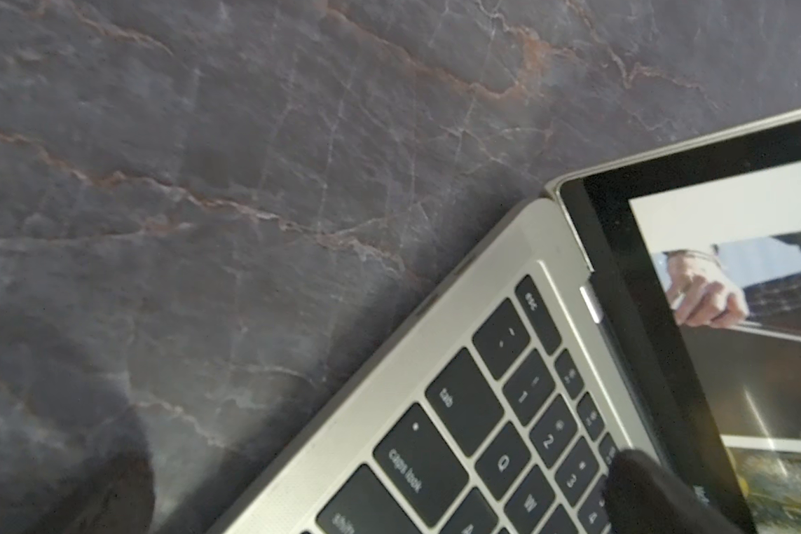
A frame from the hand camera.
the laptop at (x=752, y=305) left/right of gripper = right
